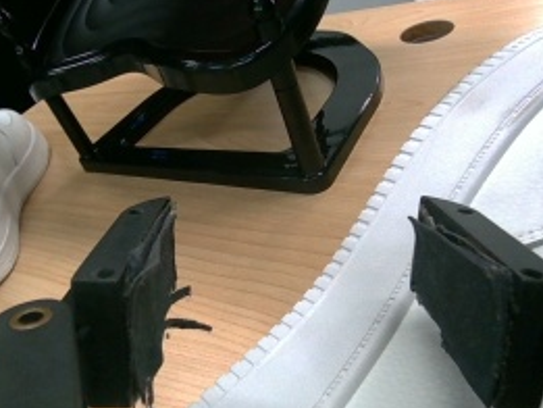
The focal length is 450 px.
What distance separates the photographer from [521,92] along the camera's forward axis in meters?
0.141

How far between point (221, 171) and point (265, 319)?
13.9 cm

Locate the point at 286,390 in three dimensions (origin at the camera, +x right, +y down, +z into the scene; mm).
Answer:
(4, 47, 114)

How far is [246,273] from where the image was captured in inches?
10.61

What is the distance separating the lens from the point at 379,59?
0.426m

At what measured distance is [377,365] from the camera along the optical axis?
0.111 m

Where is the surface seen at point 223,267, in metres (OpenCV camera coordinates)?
(-0.030, 0.039, 0.279)

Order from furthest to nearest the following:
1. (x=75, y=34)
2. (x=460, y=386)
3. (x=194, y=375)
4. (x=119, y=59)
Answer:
(x=75, y=34), (x=119, y=59), (x=194, y=375), (x=460, y=386)

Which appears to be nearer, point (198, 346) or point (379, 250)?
point (379, 250)

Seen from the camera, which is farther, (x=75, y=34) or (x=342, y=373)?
(x=75, y=34)

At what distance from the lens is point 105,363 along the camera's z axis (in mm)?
72

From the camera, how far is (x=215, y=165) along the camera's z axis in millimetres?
352

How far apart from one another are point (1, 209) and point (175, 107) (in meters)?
0.203

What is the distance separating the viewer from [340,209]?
28.8cm

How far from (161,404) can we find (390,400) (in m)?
0.151

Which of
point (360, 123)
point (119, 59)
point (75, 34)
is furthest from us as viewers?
point (75, 34)

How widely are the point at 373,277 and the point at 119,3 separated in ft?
1.070

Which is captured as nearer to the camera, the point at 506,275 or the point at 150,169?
the point at 506,275

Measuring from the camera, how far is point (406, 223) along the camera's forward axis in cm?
13.2

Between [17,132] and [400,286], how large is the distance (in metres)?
0.434

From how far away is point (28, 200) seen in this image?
430 millimetres

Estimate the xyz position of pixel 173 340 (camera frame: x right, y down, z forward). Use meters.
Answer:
(-0.054, 0.075, 0.248)

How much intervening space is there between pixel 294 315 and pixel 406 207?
4.6 cm
